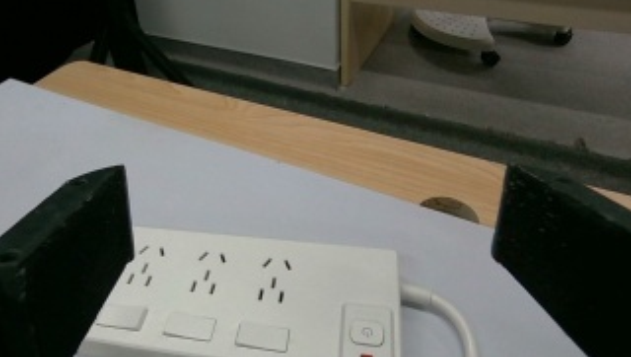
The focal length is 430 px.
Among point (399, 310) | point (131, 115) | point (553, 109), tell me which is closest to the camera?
point (399, 310)

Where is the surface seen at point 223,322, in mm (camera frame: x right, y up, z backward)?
(-54, -84, -252)

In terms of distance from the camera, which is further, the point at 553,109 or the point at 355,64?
the point at 355,64

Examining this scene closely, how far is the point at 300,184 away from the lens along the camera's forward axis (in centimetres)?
36.6

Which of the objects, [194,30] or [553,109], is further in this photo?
[194,30]

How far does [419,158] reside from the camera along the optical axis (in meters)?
0.416

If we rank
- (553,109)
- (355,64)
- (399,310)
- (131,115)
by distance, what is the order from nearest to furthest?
(399,310)
(131,115)
(553,109)
(355,64)

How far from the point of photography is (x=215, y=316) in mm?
254

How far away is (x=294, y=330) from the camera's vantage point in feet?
0.815

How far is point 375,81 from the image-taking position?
1.613m

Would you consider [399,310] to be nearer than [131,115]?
Yes

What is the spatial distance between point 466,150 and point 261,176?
3.529 feet

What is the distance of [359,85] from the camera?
1603 mm

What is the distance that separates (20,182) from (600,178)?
53.24 inches

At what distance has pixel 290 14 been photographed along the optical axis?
4.802 feet

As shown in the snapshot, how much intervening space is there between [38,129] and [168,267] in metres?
0.280

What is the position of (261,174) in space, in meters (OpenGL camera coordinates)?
(-0.048, 0.004, -0.377)

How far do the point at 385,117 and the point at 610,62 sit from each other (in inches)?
35.32

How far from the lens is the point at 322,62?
1548 mm

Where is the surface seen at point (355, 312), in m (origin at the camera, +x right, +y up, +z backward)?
(0.022, -0.077, -0.254)

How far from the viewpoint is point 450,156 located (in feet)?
1.372

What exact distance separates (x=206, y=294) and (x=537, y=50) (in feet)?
6.028

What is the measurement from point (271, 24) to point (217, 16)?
0.226 m
